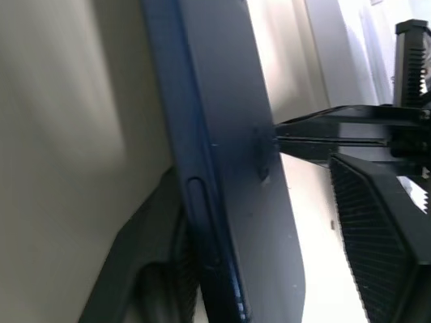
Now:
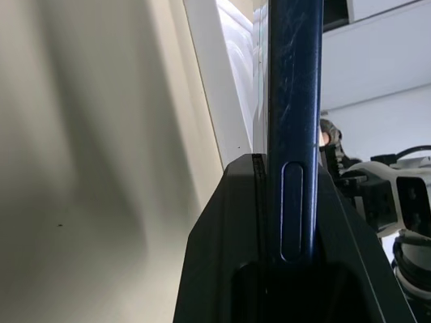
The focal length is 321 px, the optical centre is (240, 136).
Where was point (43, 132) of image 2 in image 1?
hidden
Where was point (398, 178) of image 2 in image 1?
out of view
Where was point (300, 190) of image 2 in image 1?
on the gripper
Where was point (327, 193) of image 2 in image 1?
on the gripper
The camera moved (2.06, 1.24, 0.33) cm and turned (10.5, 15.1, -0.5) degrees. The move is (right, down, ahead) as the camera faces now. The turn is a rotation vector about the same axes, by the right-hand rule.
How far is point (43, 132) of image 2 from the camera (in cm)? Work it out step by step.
Match in image 1: hidden, so can't triangulate
Depth by eye ≈ 10.6 cm
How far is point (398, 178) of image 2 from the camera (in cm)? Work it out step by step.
Match in image 1: out of view, so can't triangulate
Depth by eye ≈ 22.6 cm
